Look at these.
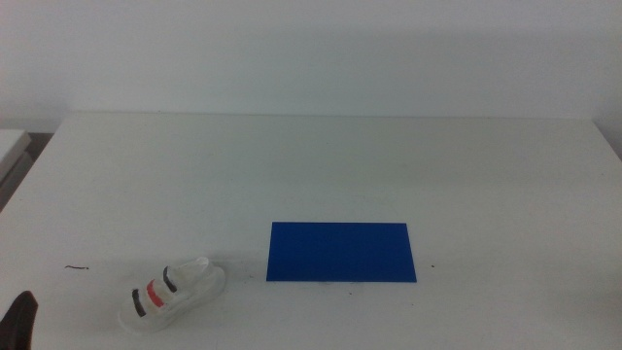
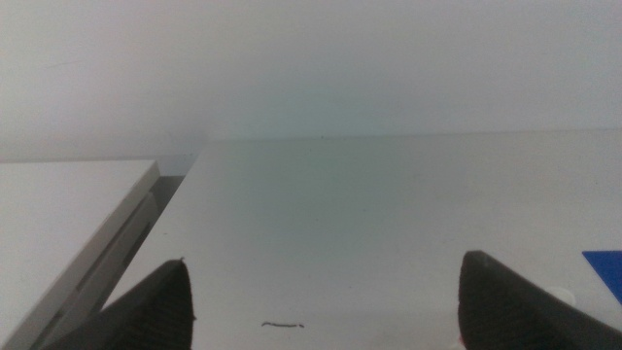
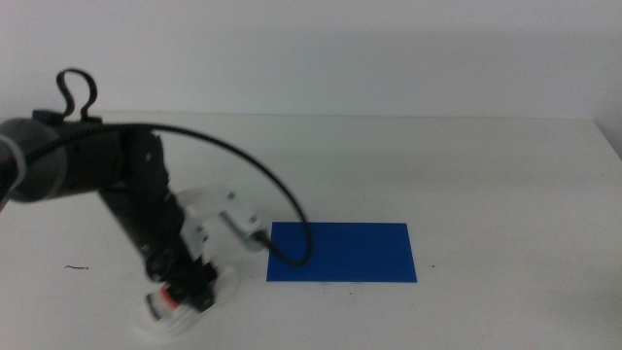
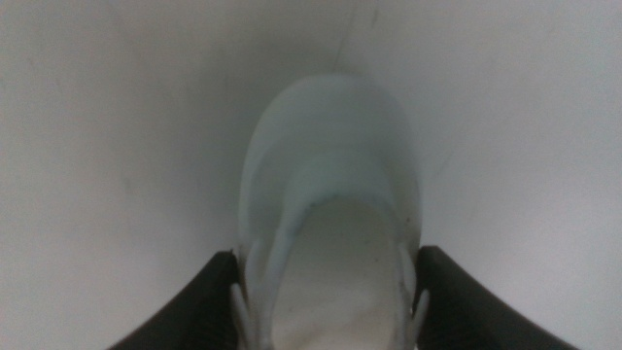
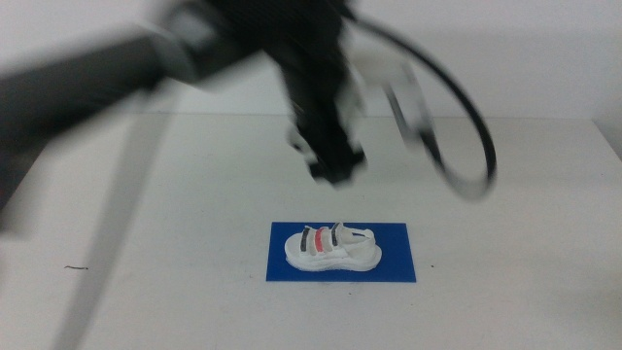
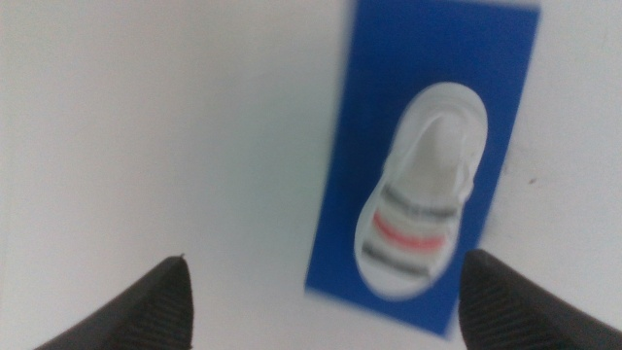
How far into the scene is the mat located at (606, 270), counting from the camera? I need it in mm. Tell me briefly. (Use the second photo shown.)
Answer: The mat located at (606, 270) sits about 363 mm away.
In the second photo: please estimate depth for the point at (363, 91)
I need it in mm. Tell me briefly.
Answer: The depth is 618 mm.
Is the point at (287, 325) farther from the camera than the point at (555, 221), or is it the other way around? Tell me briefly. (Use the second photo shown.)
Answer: The point at (555, 221) is further away.
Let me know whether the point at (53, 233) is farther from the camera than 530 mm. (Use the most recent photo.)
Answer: No.
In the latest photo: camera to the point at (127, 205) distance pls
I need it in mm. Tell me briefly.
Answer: 328 mm, roughly.
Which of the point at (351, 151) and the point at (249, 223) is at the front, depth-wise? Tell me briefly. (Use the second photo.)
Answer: The point at (249, 223) is nearer.
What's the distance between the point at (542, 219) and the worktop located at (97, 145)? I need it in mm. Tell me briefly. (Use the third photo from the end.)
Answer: About 147 mm.
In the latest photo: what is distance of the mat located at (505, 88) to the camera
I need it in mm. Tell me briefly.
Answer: It's roughly 244 mm from the lens.
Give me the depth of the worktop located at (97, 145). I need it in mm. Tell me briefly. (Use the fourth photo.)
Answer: It's 136 mm away.
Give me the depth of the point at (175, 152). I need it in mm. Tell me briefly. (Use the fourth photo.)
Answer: Maybe 137 mm.
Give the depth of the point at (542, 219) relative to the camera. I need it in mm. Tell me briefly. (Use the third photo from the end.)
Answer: Depth: 150 mm.
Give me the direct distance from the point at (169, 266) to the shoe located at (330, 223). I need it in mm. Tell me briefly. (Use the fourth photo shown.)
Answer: I get 62 mm.
